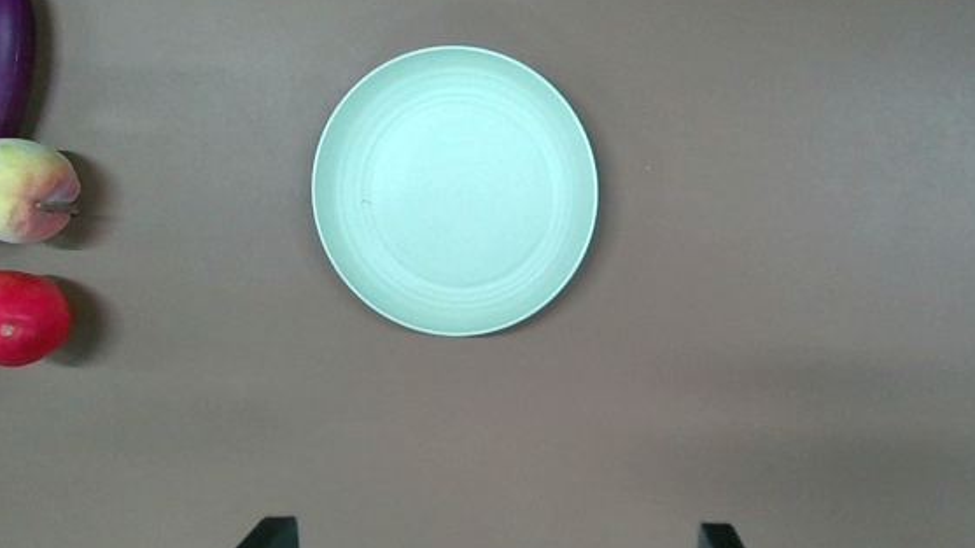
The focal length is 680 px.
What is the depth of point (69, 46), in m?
0.552
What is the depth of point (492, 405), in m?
0.572
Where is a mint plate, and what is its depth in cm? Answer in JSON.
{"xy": [454, 191], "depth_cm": 54.8}
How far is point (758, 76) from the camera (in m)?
0.533
